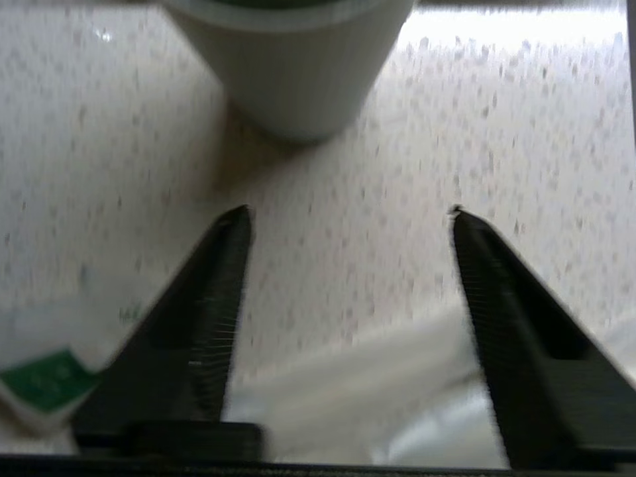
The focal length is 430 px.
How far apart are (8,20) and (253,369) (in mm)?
192

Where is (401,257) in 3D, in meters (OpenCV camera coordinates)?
(0.036, 0.008, 0.188)

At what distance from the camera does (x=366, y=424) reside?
0.578 ft

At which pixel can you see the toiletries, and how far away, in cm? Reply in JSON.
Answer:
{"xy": [358, 391], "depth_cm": 17.9}

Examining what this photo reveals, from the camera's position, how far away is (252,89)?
129mm

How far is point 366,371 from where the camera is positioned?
0.592ft

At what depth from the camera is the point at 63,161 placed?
191mm

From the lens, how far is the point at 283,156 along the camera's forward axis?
0.631 ft

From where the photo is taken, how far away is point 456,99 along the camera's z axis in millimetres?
195

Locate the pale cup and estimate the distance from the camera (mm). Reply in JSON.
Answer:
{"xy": [288, 67], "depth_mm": 107}

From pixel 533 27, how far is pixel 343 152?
0.348 ft

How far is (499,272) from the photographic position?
0.094 m

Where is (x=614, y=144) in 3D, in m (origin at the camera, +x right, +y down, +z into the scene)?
(0.134, -0.043, 0.194)

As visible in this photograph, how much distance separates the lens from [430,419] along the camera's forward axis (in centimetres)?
17.6

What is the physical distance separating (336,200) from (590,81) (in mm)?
129

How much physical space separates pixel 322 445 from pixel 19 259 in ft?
0.503
